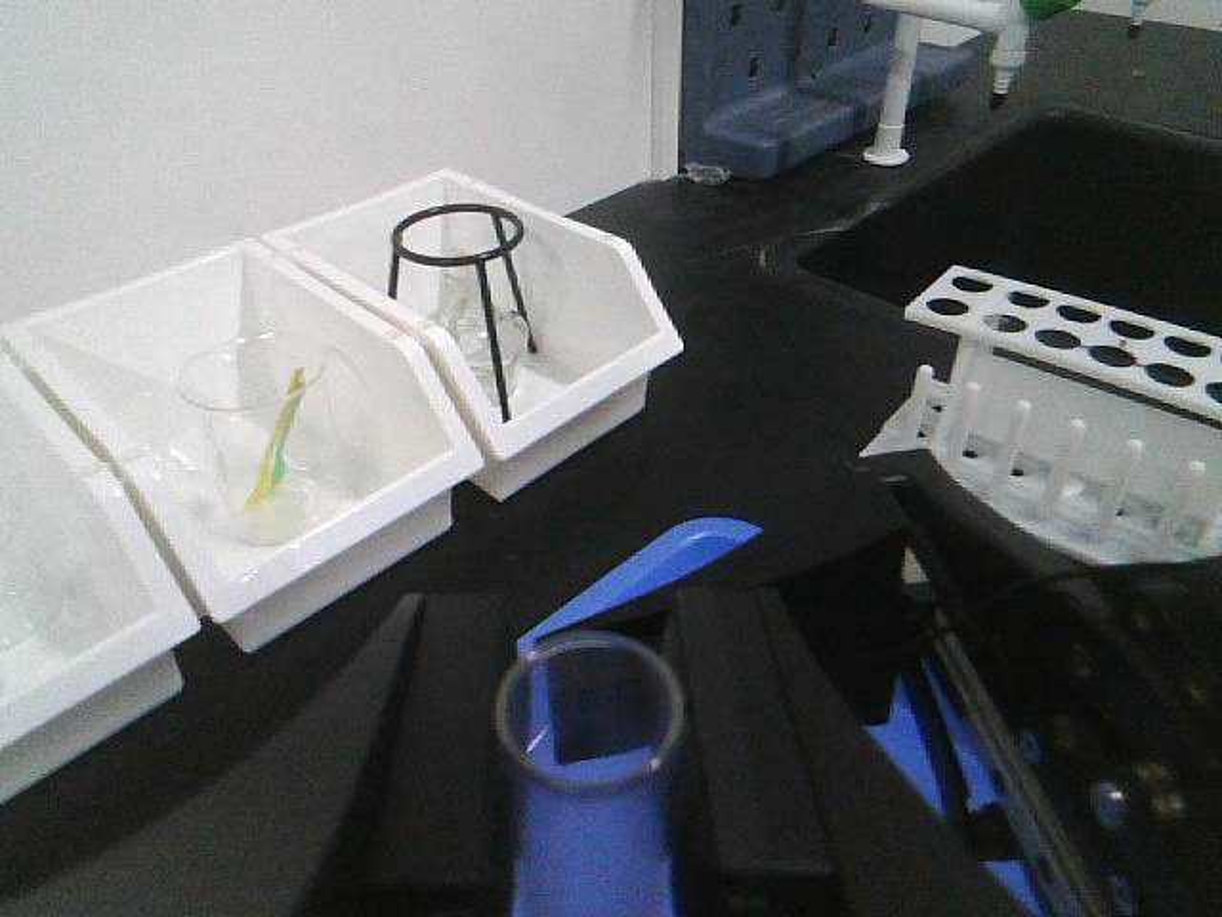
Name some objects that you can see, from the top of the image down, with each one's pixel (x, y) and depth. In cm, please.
black sink: [1079, 203], 105.0 cm
white plastic bin: [600, 325], 63.6 cm
glass beaker: [472, 337], 58.7 cm
white plastic bin: [111, 362], 58.0 cm
white test tube rack: [1093, 428], 51.0 cm
yellow-green plastic stick: [273, 461], 53.7 cm
glass beaker: [293, 482], 57.2 cm
white plastic bin: [92, 612], 46.9 cm
glass beaker: [590, 725], 9.6 cm

